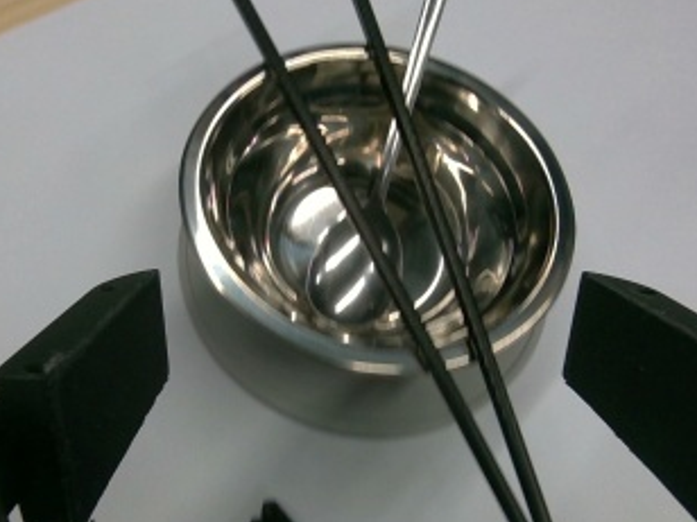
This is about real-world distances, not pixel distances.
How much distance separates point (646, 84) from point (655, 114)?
2.3 centimetres

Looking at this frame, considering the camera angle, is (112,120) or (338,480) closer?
(338,480)

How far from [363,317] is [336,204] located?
0.054m

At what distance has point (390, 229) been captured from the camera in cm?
20.2

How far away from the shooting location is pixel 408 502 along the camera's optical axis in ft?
0.566

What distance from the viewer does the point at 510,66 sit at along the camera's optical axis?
0.287 m

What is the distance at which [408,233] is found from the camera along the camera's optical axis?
0.684 ft

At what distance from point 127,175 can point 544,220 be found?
17.7 centimetres

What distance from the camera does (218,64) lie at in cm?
25.6

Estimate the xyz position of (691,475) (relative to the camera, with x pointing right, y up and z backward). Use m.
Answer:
(0.050, -0.032, -0.074)

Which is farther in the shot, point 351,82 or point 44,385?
point 351,82

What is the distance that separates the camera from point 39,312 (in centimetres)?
18.3

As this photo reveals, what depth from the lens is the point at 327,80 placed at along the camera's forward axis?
0.653 feet

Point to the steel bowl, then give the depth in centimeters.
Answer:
[376,231], 19.8 centimeters

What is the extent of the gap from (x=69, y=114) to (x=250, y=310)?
16.0 cm

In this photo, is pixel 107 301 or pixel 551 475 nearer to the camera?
pixel 107 301

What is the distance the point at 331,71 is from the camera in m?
0.198

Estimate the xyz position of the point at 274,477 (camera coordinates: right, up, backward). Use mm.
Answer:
(-26, -76, -169)
